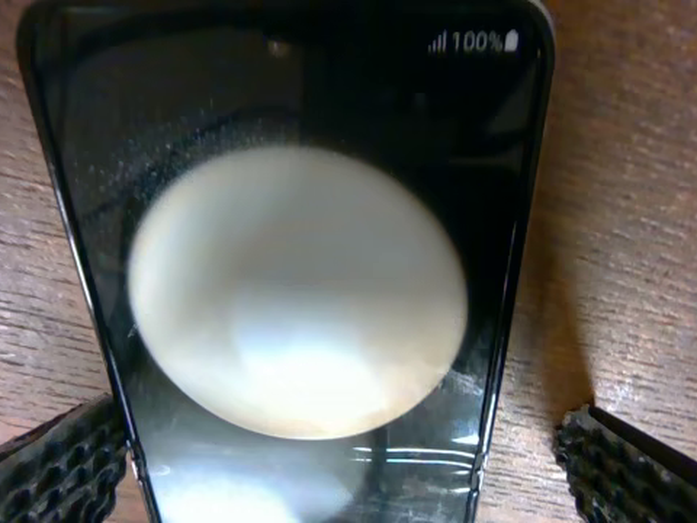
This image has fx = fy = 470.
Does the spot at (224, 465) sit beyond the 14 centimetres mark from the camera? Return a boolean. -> False
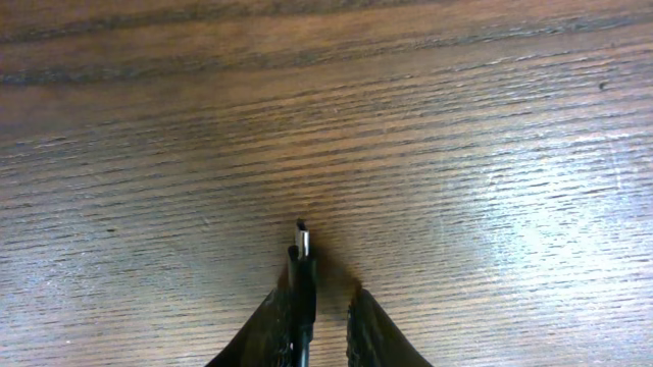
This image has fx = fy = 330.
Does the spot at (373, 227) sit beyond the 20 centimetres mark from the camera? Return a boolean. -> False
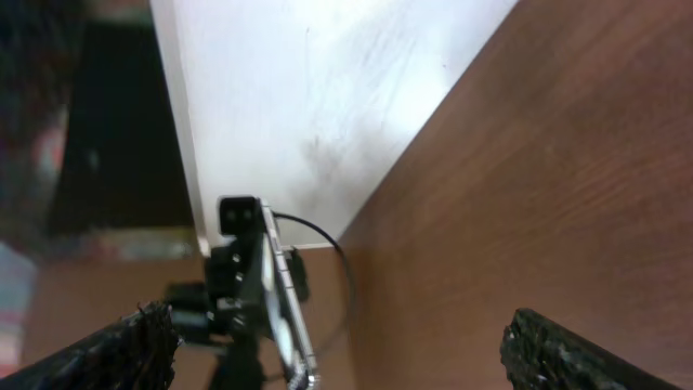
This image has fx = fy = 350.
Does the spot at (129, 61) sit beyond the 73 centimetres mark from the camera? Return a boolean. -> True
